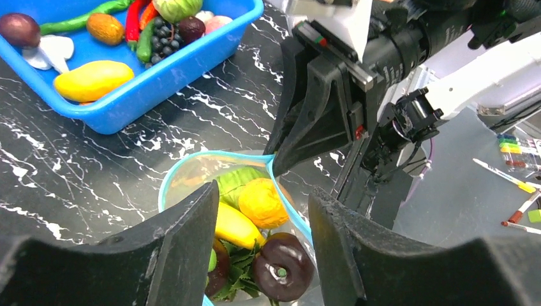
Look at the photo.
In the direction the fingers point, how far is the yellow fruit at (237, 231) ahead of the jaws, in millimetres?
Around 43 millimetres to go.
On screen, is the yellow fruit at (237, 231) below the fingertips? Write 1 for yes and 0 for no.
1.
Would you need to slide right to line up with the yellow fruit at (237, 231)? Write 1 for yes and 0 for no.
0
